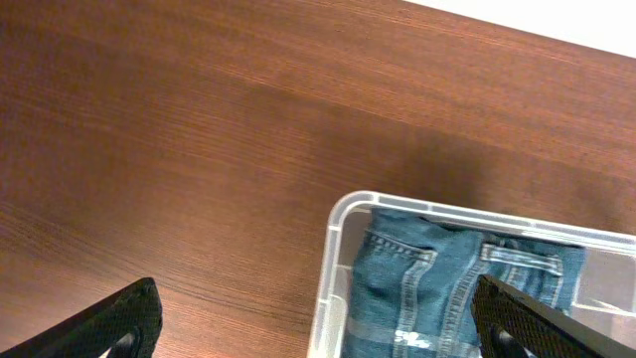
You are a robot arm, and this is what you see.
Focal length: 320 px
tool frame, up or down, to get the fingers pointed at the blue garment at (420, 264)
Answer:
down
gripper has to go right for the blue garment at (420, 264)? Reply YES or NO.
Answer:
YES
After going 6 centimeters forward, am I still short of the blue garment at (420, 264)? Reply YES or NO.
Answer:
YES
